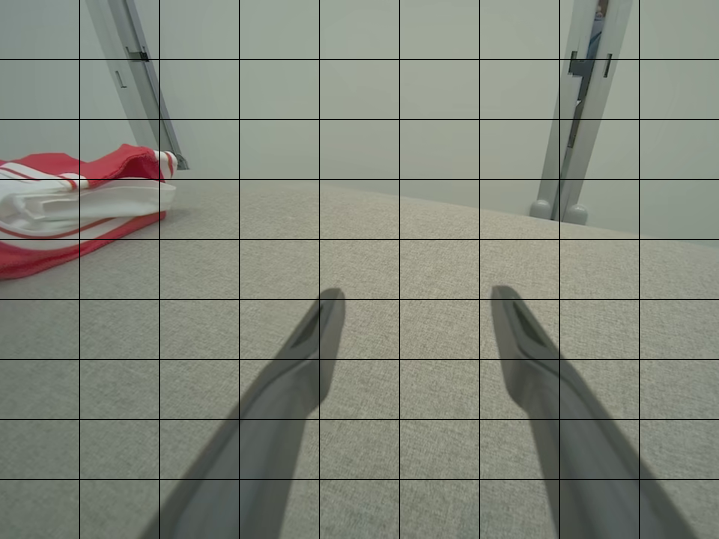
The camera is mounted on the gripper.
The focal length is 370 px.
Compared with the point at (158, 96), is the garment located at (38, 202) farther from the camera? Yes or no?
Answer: No.
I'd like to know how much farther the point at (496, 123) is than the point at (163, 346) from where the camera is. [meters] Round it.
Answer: 0.42 m more distance.
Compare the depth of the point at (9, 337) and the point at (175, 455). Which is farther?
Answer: The point at (9, 337) sits farther back.
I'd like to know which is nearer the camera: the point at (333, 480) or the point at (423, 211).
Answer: The closer one is the point at (333, 480).
